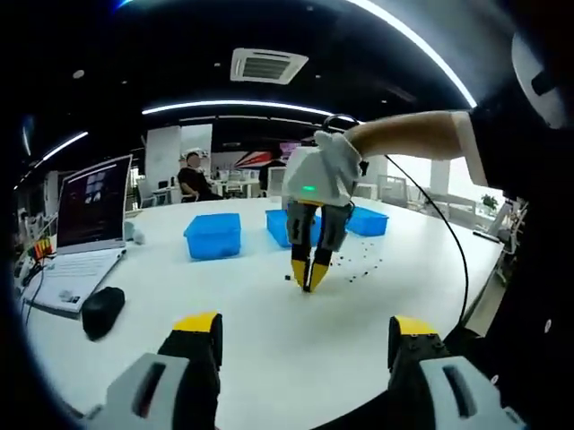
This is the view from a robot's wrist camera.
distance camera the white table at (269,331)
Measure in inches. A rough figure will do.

7 in.

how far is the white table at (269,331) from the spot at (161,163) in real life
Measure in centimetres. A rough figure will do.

554 cm.

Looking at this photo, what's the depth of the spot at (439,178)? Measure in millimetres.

3698 mm.

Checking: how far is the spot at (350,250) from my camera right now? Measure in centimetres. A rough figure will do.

42 cm.

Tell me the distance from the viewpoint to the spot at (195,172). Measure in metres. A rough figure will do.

2.35 m.

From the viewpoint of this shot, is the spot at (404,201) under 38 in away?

No.

